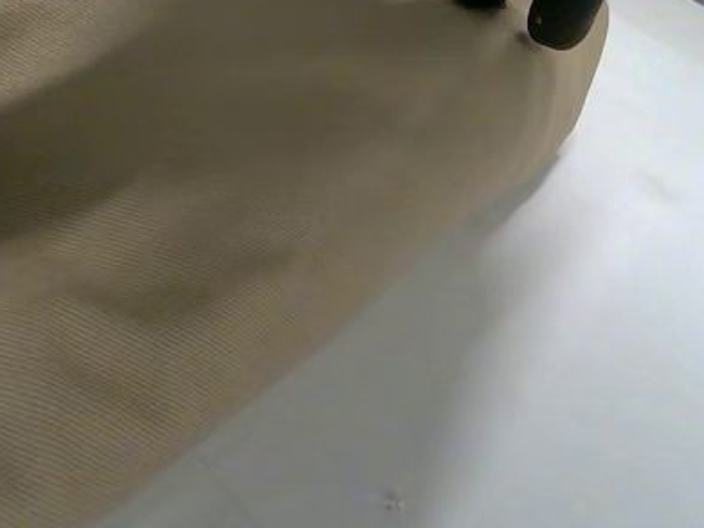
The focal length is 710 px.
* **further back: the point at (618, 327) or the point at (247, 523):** point at (618, 327)
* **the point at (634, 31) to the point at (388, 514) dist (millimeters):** 367
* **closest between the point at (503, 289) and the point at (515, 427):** point at (515, 427)
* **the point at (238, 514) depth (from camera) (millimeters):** 109
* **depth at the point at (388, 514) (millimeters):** 121
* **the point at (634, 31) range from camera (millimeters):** 408
